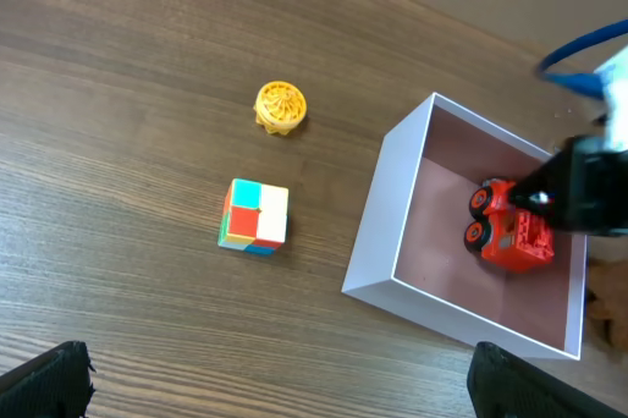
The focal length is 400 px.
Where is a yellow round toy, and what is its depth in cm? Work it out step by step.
Position in the image: (281, 105)
Opposite edges: (267, 133), (291, 84)
Span in the image = √((291 − 267)² + (133 − 84)²) = 55 px
Physical span ≈ 5.6 cm
Depth = focal length × physical span ÷ span in the image = 400 × 5.6 ÷ 55 = 40.7 cm
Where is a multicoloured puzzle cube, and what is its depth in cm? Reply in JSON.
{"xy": [254, 216], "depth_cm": 33.1}
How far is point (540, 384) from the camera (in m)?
0.070
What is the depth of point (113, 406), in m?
0.309
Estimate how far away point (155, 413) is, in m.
0.316
